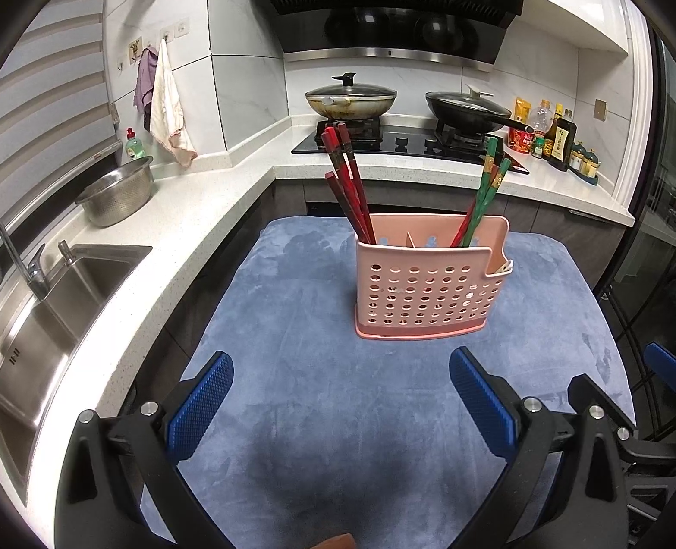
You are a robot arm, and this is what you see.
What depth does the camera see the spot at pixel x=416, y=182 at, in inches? 25
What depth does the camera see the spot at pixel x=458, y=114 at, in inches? 27
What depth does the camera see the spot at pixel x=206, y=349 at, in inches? 13
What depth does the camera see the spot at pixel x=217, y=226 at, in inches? 18
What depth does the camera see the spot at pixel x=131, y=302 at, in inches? 12
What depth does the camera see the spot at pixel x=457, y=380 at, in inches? 4
